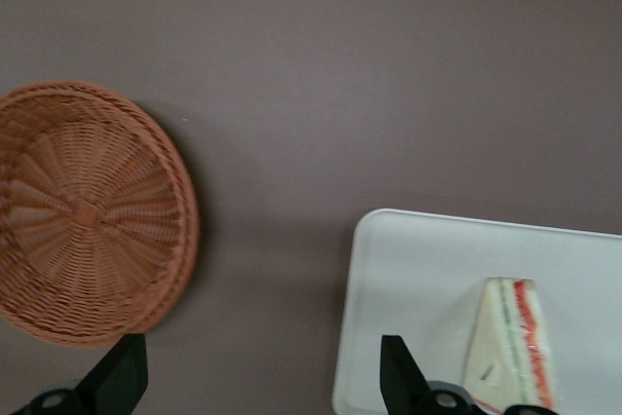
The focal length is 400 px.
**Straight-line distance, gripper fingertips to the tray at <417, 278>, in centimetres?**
32.3

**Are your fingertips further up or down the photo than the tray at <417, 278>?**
down

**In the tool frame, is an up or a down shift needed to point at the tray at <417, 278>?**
down

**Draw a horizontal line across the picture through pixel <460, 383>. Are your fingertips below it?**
no

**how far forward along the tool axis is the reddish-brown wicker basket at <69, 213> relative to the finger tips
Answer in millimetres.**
314

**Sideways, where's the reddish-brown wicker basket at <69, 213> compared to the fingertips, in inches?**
10.1 to the left

